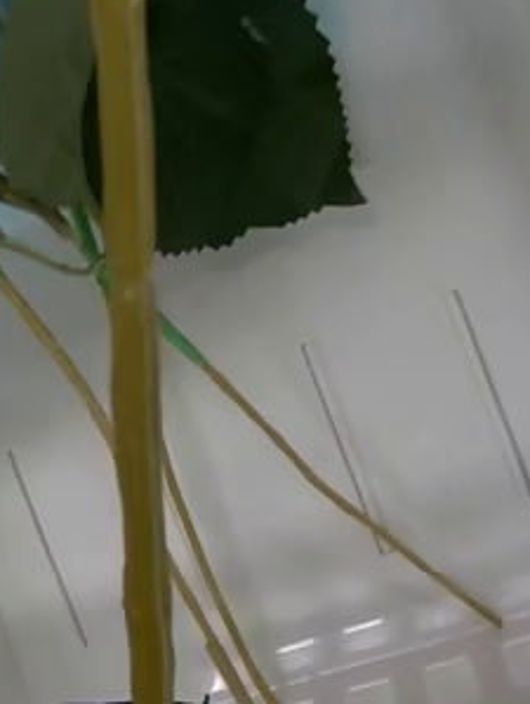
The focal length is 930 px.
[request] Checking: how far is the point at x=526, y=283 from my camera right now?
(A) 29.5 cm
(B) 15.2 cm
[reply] A
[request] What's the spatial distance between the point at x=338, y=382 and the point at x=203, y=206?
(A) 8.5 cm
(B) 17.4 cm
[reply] A
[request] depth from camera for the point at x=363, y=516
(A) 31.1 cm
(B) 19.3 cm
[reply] A
